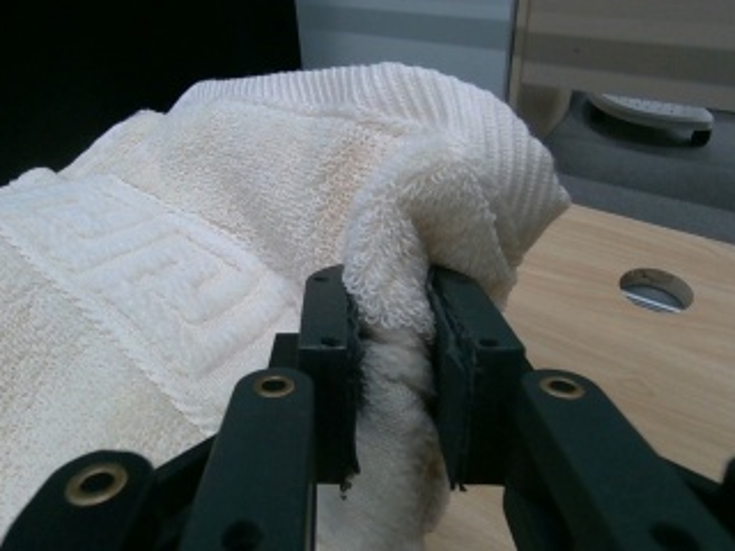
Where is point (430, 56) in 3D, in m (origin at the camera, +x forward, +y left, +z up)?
(1.427, -0.179, 0.625)

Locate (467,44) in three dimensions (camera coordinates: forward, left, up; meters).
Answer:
(1.361, -0.269, 0.626)

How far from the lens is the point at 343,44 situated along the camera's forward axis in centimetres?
151.7

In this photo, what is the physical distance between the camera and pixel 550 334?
0.360m

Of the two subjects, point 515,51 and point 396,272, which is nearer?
point 396,272

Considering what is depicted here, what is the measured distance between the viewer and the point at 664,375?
32.7 centimetres

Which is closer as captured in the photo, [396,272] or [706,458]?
[396,272]

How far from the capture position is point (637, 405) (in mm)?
312

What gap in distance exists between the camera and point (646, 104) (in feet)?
5.428

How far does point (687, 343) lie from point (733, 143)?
5.419 ft

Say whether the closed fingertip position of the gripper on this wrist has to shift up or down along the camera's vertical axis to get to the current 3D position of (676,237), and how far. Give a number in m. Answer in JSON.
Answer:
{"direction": "up", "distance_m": 0.038}

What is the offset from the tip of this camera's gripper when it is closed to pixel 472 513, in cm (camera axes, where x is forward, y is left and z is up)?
(15.1, -5.1, -11.8)

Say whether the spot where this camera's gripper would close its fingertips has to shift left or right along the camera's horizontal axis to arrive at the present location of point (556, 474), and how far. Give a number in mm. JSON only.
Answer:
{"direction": "right", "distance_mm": 19}

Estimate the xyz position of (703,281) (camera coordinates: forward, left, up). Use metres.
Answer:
(0.389, -0.255, -0.004)

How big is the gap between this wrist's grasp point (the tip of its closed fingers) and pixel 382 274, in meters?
0.023

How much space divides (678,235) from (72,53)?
1.053m

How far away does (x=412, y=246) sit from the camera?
0.306 feet

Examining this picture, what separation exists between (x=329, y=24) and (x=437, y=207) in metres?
1.592

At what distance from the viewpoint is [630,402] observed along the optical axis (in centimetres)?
31.4

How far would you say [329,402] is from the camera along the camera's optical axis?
0.075 meters

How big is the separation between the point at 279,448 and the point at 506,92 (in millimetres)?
1494

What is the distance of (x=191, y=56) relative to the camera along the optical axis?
115.2cm

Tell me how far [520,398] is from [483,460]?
0.014m

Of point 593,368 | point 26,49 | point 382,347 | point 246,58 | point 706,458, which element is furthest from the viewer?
point 246,58

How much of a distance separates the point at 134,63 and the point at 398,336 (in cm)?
117.7

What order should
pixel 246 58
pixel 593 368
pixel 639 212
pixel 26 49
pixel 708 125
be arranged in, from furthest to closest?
pixel 708 125 > pixel 639 212 > pixel 246 58 > pixel 26 49 > pixel 593 368
